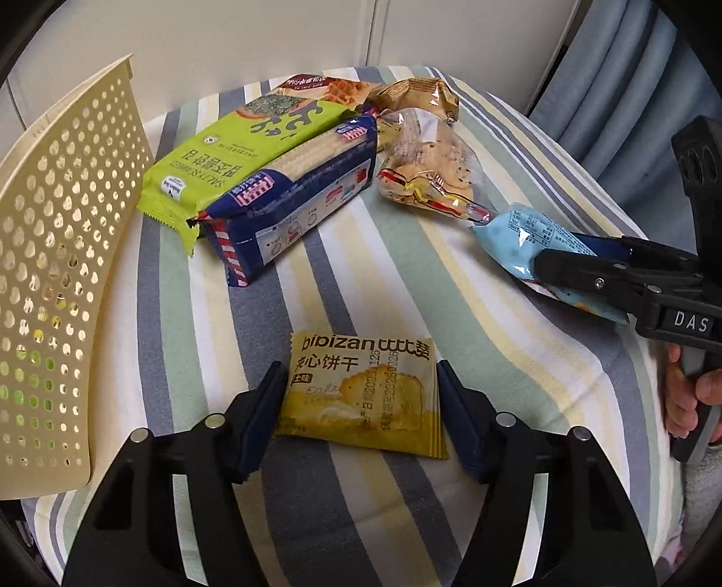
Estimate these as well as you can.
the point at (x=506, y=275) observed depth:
162 millimeters
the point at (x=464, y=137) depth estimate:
232 millimeters
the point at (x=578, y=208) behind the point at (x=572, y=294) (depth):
96 millimeters
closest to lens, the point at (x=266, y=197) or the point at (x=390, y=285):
the point at (x=266, y=197)
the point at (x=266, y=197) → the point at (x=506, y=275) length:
148 millimeters
